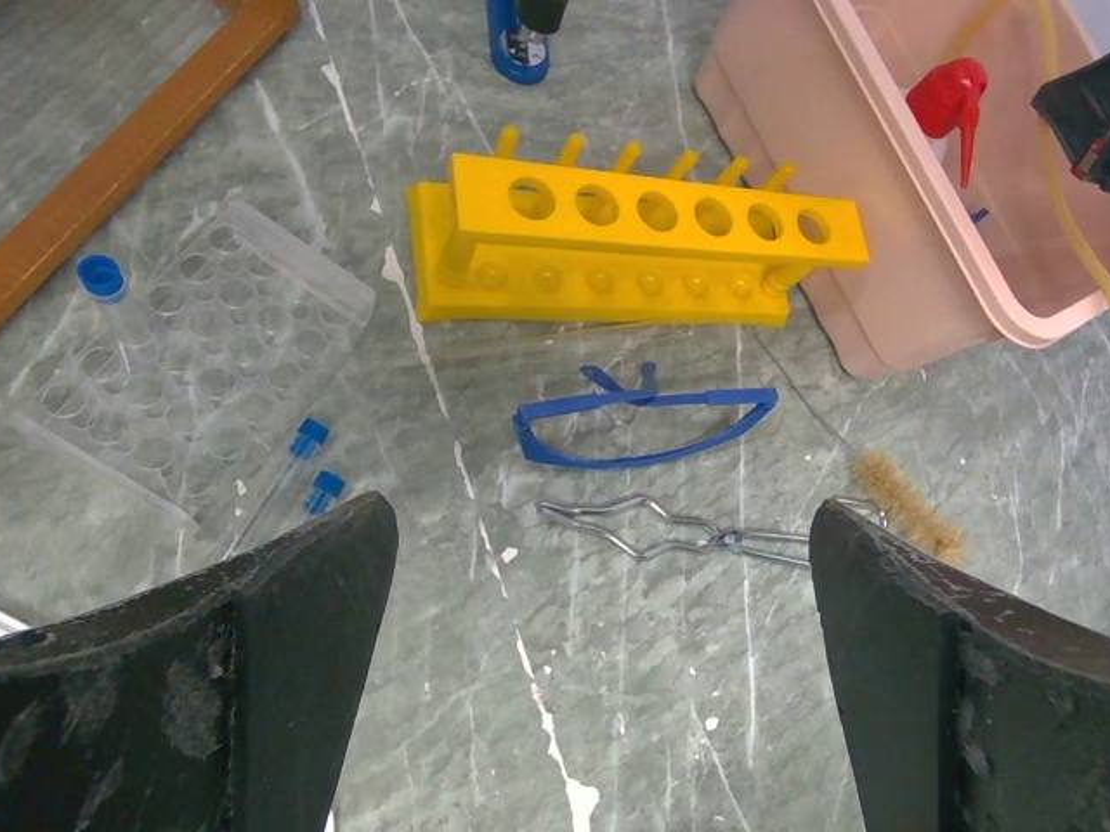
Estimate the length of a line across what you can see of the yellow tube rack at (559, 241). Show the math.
Physical span ≈ 24.5 cm
Edge pixels: (411, 223), (860, 228)
Apparent span = √((860 − 411)² + (228 − 223)²) = 449 px
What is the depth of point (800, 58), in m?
0.419
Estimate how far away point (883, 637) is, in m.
0.104
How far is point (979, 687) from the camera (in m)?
0.077
